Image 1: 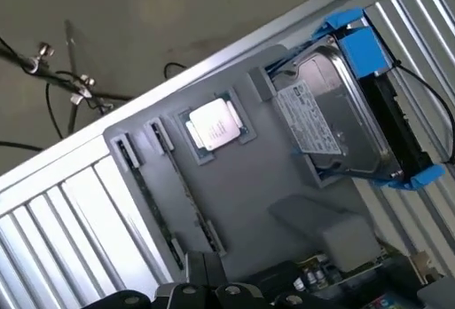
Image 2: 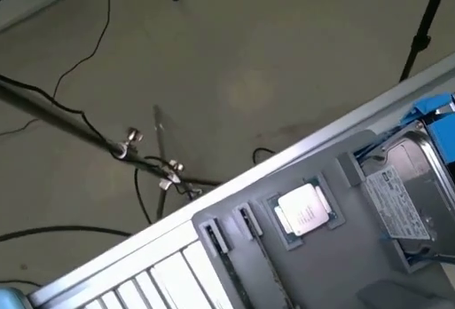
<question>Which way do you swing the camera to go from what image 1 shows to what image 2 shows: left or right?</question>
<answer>left</answer>
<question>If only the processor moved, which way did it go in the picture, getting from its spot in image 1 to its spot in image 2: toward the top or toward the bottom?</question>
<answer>toward the bottom</answer>
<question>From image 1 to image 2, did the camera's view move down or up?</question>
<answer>up</answer>
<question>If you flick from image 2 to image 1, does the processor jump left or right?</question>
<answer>left</answer>
